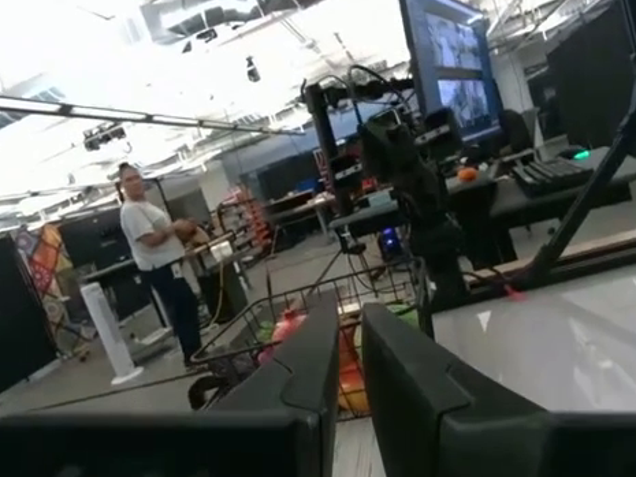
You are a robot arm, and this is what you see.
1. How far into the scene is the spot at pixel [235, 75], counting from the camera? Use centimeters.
453.9 centimeters from the camera.
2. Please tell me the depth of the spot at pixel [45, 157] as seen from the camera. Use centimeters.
452.4 centimeters from the camera.
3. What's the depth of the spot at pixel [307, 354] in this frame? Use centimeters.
Looks like 7.5 centimeters.
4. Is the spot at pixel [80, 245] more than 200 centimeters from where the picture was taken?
Yes
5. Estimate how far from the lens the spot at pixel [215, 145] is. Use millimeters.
I'd estimate 4715 millimeters.
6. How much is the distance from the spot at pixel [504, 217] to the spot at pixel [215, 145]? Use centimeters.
436.6 centimeters or so.
